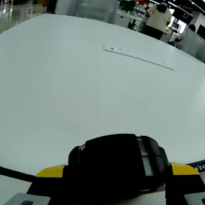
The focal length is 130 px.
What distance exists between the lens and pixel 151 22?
94.11 inches

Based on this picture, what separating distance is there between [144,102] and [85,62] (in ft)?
0.57

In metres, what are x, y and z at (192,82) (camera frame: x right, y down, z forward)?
(0.367, -0.085, 0.454)

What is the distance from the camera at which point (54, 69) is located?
0.27m

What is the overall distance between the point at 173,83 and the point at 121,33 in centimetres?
47.2

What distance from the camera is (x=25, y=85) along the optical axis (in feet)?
0.72

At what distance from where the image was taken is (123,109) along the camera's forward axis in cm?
23.7

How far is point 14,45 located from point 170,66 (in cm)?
58.5

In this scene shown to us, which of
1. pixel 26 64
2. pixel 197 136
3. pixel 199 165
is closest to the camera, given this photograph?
pixel 199 165

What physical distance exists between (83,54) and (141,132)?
0.851ft

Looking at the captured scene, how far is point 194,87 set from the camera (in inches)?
16.43

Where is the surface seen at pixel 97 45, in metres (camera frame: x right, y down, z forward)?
(-0.021, -0.195, 0.433)

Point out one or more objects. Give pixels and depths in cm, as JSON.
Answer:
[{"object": "case", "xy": [117, 168], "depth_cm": 7.0}]

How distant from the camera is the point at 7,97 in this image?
188 mm

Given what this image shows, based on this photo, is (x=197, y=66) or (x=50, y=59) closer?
(x=50, y=59)

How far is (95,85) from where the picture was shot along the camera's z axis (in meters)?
0.27

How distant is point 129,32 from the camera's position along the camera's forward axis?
0.78 meters

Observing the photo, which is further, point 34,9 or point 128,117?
point 34,9
